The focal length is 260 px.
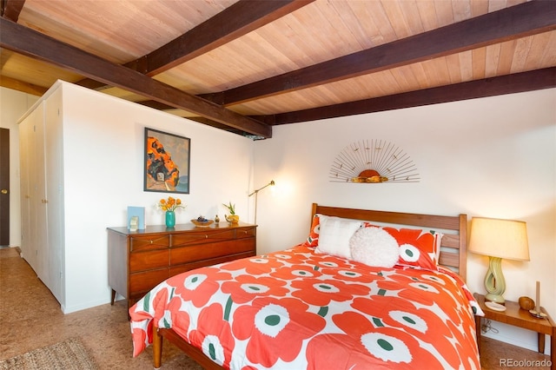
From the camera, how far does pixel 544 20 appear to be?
4.96ft

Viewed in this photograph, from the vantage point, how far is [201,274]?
186 centimetres

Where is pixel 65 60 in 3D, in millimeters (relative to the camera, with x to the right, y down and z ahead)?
(-1676, -984, 2033)

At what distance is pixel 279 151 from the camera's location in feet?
13.5

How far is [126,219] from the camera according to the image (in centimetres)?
299

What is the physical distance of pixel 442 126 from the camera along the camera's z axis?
2752 mm

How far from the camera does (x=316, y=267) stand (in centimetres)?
220

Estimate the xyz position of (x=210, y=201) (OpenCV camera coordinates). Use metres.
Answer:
(-1.01, 0.26, 3.88)

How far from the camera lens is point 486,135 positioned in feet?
8.28

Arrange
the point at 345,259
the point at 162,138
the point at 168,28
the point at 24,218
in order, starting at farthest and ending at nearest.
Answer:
the point at 24,218 → the point at 162,138 → the point at 345,259 → the point at 168,28

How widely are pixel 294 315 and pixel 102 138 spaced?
2727 millimetres

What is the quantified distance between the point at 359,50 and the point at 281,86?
0.81 meters

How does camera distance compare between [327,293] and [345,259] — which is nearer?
[327,293]

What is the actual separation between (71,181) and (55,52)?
120 cm

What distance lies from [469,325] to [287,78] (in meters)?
2.43

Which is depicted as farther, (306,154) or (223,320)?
(306,154)

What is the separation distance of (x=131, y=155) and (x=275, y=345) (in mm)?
2727

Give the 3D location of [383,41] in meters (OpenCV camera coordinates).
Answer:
(0.81, -1.11, 1.99)

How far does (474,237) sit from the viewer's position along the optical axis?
7.56 feet

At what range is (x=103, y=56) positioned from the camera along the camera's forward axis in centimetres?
243

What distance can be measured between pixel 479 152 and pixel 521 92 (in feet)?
2.00

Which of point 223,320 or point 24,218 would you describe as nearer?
point 223,320

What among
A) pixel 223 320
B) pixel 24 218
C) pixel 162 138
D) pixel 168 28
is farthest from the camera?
pixel 24 218
